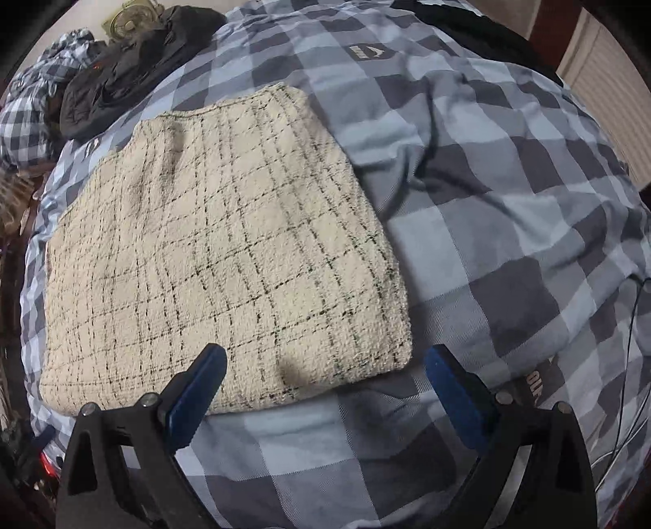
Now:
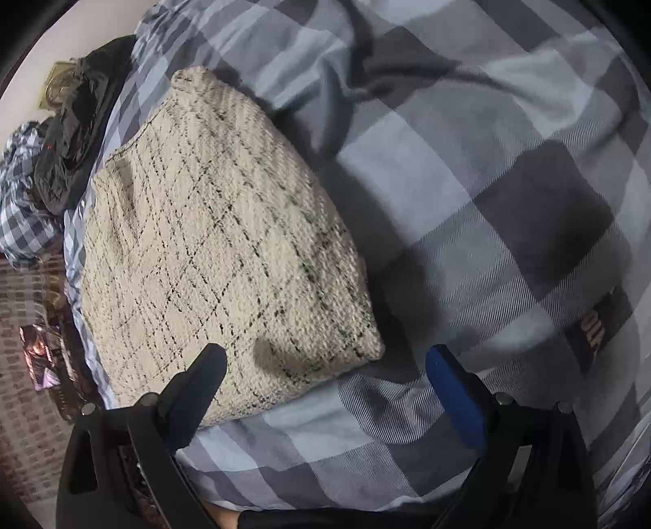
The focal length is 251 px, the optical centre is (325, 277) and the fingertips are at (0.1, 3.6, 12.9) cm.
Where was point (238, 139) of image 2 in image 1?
[327, 173]
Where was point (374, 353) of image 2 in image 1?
[404, 360]
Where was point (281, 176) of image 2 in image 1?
[364, 219]
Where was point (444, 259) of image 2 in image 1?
[442, 317]
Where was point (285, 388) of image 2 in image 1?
[321, 380]
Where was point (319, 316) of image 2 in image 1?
[380, 323]
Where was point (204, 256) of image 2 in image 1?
[267, 249]
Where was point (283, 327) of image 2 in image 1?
[348, 325]
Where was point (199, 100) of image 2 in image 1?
[299, 121]
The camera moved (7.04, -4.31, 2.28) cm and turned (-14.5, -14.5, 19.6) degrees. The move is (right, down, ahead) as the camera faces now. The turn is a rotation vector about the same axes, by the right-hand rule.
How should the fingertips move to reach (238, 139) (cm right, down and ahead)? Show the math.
In image 1: (327, 173)
Lens distortion: too large to triangulate
Depth: about 14.6 cm
Right of the camera: about -6.0 cm
Down from the camera: about -9.4 cm
From the fingertips = (right, down, depth) - fingertips = (-6.0, -9.4, 14.6) - (0.1, 3.6, 12.9) = (-6.1, -13.0, 1.7) cm
Between the fingers? no
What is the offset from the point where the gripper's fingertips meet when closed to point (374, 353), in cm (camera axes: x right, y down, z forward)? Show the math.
In image 1: (404, 360)
Lens distortion: too large to triangulate
Depth: about 11.0 cm
Right of the camera: about 2.2 cm
Down from the camera: about 3.5 cm
From the fingertips = (right, down, depth) - fingertips = (2.2, 3.5, 11.0) - (0.1, 3.6, 12.9) = (2.1, -0.1, -1.9) cm
Between the fingers? maybe
